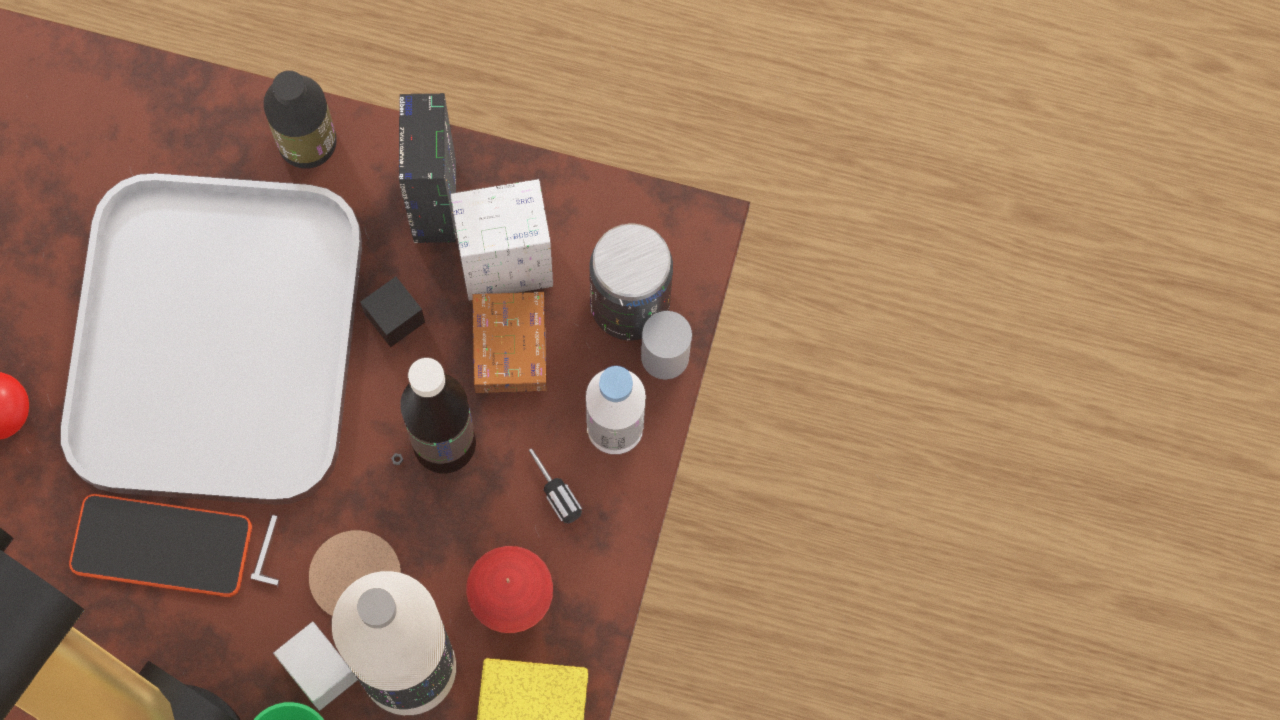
Input: Give me the range from the camera to the block @ x=315, y=666. Give it in metres. A rough figure will do.
Output: 2.0m.
Input: Please verify whether the lens is less than 1.3m from the surface at x=1134, y=645. Return a boolean.
Output: False
Input: If I'm looking through this camera, how far away is the screwdriver @ x=559, y=496, in metres? A rough figure will do.
Output: 2.1m.
Input: i need the depth for the box @ x=503, y=238
Give it in metres. A rough figure will do.
Output: 2.1m.
Input: From this vantage point, how far off is the cylinder @ x=666, y=344, in metres? A rough figure will do.
Output: 2.1m.
